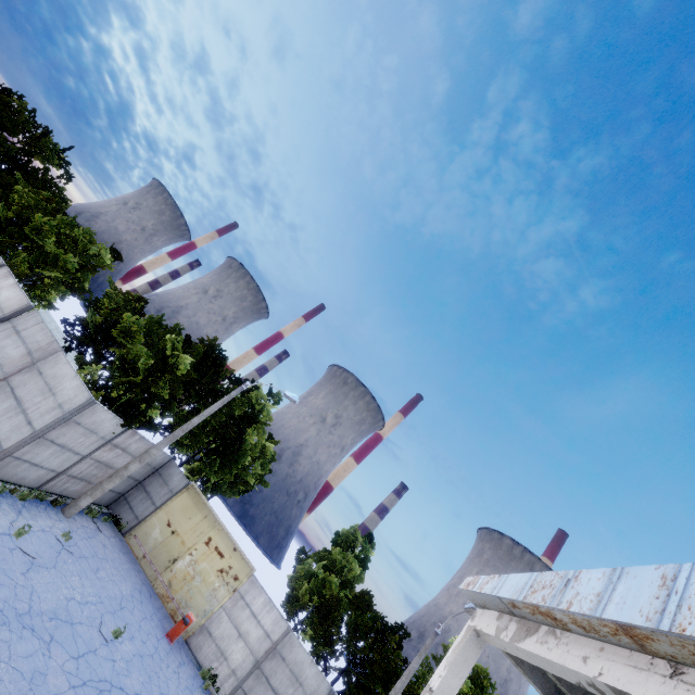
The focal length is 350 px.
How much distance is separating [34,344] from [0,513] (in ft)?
19.9

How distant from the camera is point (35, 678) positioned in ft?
26.6

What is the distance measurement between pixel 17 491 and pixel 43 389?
11.6ft

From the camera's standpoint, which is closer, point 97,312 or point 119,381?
point 119,381

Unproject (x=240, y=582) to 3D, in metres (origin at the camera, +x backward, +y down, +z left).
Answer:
(-17.17, 11.62, 5.29)

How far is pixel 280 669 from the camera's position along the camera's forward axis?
15.6m

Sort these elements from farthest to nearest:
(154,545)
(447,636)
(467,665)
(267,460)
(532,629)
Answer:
(447,636)
(267,460)
(154,545)
(467,665)
(532,629)

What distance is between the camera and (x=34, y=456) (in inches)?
482

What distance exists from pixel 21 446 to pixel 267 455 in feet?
81.5

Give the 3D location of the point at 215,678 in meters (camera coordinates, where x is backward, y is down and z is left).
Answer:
(-15.32, 14.58, 5.82)

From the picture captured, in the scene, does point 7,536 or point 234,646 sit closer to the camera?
point 7,536

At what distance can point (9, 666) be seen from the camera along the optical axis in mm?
7742

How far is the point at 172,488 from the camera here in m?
19.0

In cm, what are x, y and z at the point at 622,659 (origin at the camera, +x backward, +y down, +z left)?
(-364, 327, -288)

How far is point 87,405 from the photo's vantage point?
40.6 ft

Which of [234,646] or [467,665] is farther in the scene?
[234,646]

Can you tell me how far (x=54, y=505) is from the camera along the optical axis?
1380 centimetres

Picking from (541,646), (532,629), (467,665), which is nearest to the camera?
(541,646)

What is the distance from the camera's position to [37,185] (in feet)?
76.7

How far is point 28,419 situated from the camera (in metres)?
11.9

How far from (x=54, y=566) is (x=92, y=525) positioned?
185 inches

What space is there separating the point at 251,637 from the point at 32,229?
922 inches

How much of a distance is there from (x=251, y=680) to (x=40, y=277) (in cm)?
2198
